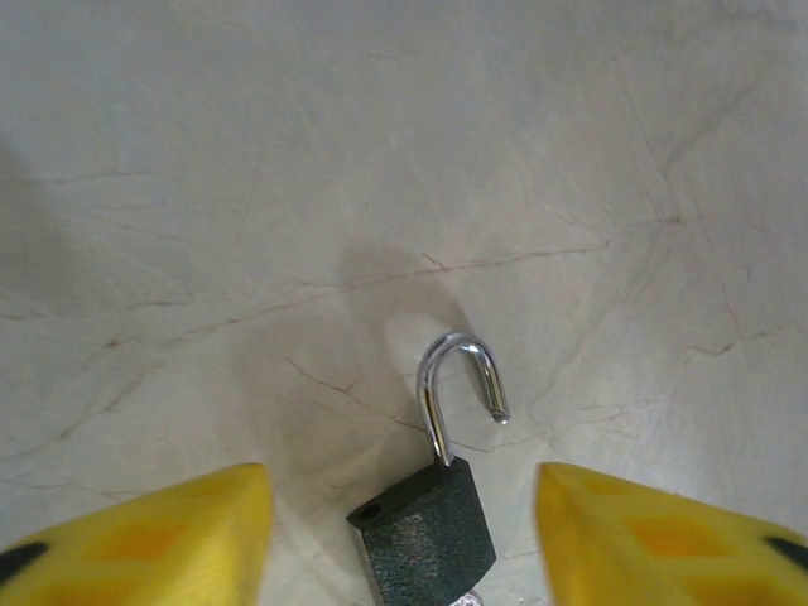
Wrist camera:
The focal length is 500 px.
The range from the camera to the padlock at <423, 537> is 4.4 inches.
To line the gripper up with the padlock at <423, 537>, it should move 0.2 inches right and 0.9 inches down.
